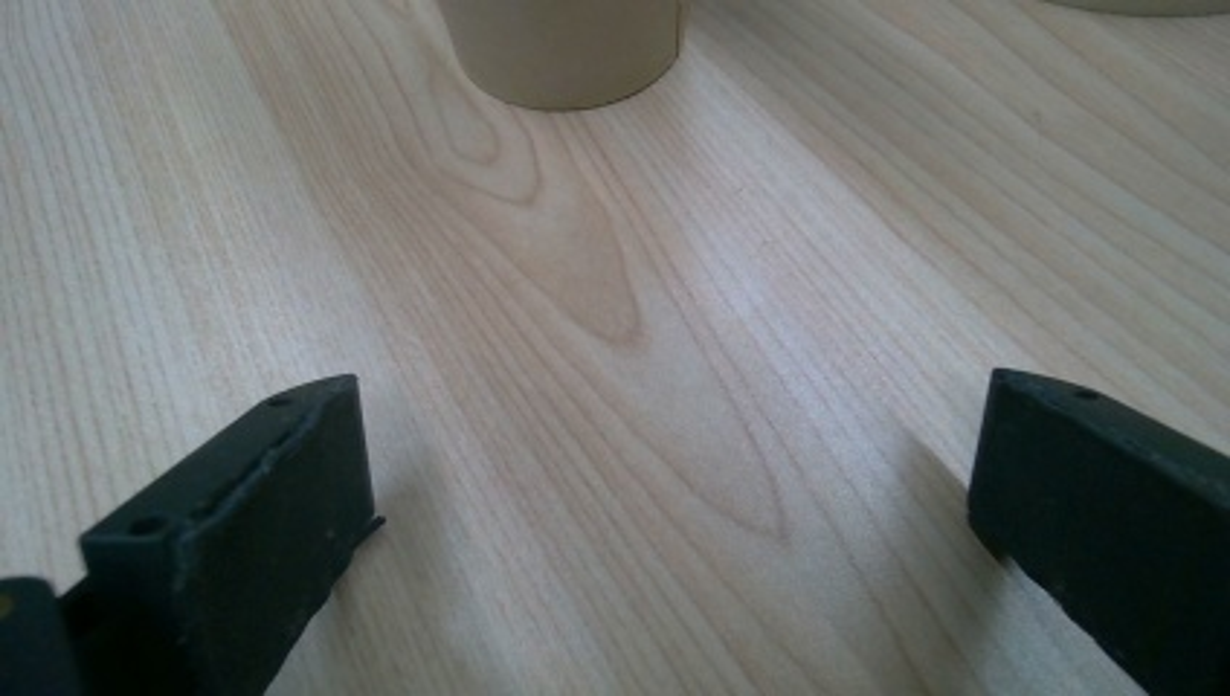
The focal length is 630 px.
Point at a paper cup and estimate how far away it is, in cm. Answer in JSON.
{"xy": [558, 53], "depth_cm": 12.2}
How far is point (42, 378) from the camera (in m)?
0.106
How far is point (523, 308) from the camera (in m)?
0.112
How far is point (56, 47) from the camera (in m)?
0.144
